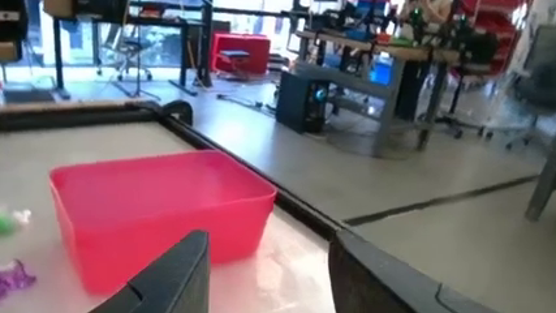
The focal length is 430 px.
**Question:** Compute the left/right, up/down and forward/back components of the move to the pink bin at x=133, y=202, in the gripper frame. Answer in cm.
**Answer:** left by 12.3 centimetres, down by 12.0 centimetres and forward by 31.1 centimetres

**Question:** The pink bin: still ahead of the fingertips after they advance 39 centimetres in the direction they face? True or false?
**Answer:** false

